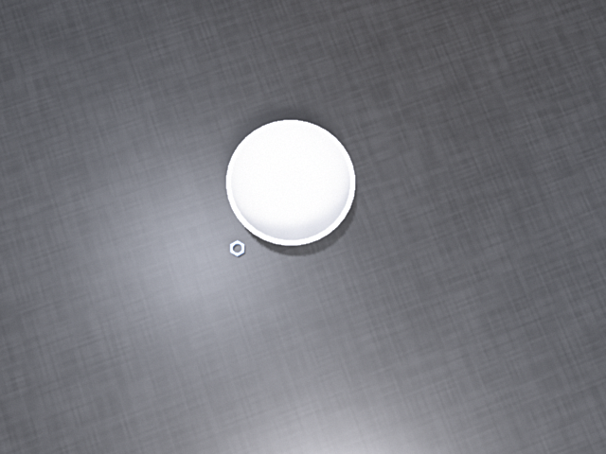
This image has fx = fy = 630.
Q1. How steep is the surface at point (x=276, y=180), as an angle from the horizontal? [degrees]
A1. Approx. 0°

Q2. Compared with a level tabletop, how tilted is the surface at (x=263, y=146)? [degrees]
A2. Approx. 58°

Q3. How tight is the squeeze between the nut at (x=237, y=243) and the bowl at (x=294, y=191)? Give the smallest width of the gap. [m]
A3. Approx. 0.017 m

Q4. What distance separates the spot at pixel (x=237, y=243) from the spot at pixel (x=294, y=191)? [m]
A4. Approx. 0.056 m

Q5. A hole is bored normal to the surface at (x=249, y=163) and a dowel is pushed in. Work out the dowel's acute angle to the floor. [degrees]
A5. Approx. 35°

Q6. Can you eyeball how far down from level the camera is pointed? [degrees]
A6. Approx. 80°

